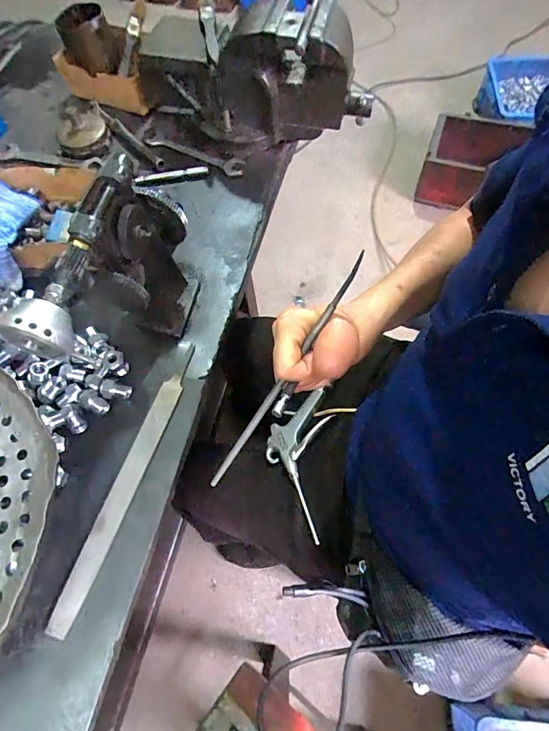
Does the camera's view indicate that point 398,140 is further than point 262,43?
Yes

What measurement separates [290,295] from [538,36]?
183.8 cm

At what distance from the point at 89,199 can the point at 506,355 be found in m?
0.356

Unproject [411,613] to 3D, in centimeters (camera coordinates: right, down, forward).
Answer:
(14.3, 25.9, 41.7)

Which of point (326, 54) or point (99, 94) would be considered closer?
point (326, 54)

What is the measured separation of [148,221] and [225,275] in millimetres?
135

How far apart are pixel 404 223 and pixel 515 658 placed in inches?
48.93

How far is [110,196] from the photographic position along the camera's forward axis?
0.360 m

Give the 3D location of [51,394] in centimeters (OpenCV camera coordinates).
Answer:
(-24.2, 3.1, 43.4)

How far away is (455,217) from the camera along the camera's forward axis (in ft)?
1.338

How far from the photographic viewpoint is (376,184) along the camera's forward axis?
145.4 cm

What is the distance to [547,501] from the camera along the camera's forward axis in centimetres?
18.5

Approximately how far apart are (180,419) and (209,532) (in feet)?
0.808

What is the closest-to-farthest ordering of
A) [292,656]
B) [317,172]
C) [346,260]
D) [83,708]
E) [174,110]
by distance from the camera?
[83,708], [174,110], [292,656], [346,260], [317,172]

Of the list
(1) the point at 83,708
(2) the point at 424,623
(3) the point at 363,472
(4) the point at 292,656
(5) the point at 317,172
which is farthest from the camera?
(5) the point at 317,172

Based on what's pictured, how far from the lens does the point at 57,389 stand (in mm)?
435

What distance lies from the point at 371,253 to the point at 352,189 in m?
0.309

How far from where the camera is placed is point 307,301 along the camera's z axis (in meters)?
1.202

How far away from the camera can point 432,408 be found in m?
0.322

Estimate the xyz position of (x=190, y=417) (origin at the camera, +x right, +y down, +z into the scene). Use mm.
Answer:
(-93, 57, 442)

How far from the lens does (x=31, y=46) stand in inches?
29.97

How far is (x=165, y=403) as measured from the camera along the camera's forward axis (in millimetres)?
442

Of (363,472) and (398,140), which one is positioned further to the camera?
(398,140)
